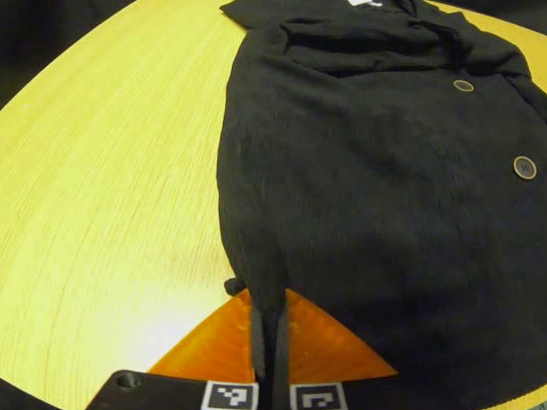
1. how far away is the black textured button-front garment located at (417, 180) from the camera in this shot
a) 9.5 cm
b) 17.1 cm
b
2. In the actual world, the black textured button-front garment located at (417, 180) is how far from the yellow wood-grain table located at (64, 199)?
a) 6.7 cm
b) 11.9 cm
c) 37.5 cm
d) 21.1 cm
d
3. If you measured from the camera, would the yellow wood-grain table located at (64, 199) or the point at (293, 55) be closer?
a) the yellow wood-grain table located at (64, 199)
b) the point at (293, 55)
a
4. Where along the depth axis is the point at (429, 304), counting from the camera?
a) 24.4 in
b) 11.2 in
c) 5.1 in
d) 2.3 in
c
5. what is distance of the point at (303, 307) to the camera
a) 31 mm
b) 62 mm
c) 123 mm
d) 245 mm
c
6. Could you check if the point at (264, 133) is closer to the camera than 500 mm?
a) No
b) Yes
b
